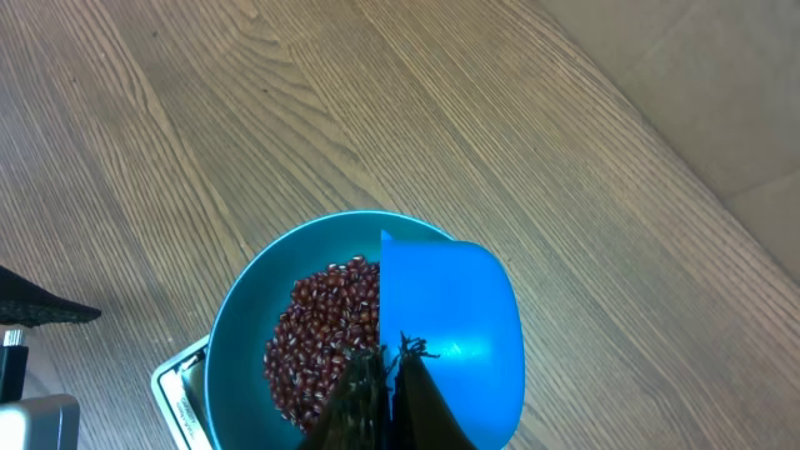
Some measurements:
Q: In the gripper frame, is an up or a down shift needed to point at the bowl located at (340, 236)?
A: down
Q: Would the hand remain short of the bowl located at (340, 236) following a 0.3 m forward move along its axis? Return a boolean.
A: false
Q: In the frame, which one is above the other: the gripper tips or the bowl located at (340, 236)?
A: the bowl located at (340, 236)
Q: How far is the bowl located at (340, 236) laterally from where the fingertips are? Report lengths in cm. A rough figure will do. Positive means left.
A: 4
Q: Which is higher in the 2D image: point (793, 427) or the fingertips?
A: the fingertips
